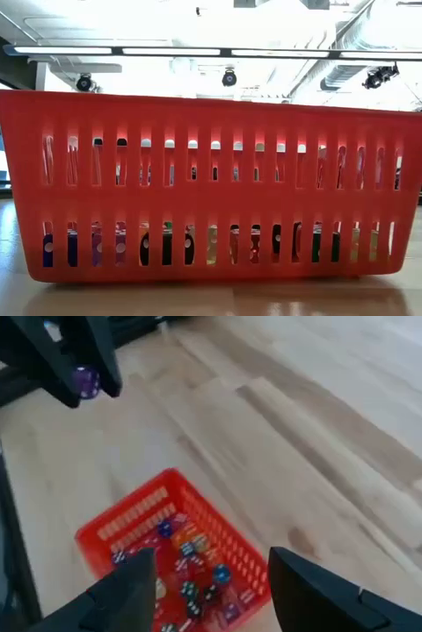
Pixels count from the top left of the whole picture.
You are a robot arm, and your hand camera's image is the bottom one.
> lateral offset of the basket near 173,569 from the gripper fingers?
Left by 2.3cm.
> Is the die near 86,382 less than 20cm from the gripper's fingertips?
Yes.
> From the camera, how far is the basket near 173,569?
~32.3cm.
> In the wrist camera's image, what's the vertical gap between the basket near 173,569 and the gripper's pointing direction?
Down by 11.9cm.
